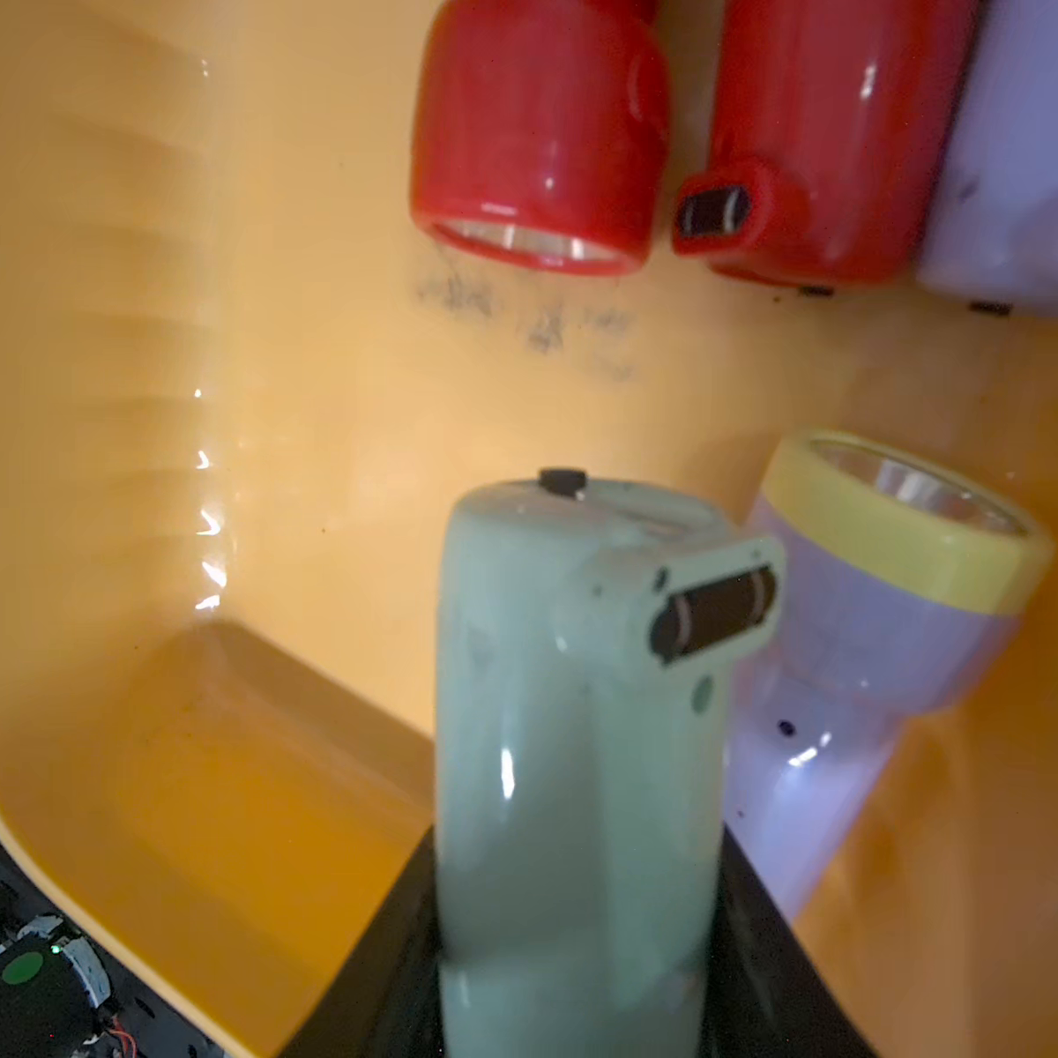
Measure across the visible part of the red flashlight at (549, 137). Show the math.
True size ≈ 4.3 cm
Endpoints: (413, 137), (666, 137)
Size in pixels = 666 − 413 = 253 px
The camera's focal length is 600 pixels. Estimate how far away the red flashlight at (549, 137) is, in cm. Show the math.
Depth = focal length × true size / size in pixels = 600 × 4.3 / 253 = 10.2 cm
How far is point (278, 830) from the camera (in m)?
0.186
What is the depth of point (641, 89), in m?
0.098
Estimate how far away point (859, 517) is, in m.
0.094
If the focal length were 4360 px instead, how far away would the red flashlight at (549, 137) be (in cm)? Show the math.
Depth = focal length × true size / size in pixels = 4360 × 4.3 / 253 = 74.1 cm
